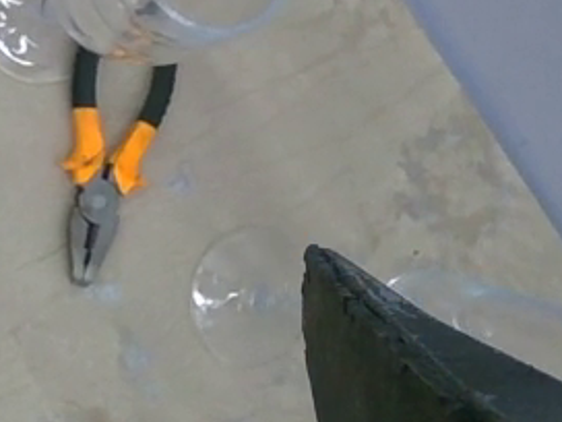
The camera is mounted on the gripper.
**Question:** In this photo, does the point at (408, 327) lie less than 60 millimetres from the point the shot was taken from?
**Answer:** No

**Question:** Of the point at (370, 147) and the point at (550, 323), is the latter farther from the camera?
**Answer:** Yes

**Question:** What's the camera's distance to the point at (432, 394)?
**Answer:** Roughly 89 millimetres

**Question:** how far is the point at (432, 394) from the point at (370, 147) in real life
**Answer:** Roughly 446 millimetres

**Question:** Identify the one closer to the camera: the point at (484, 280) or the point at (141, 251).
**Answer:** The point at (141, 251)

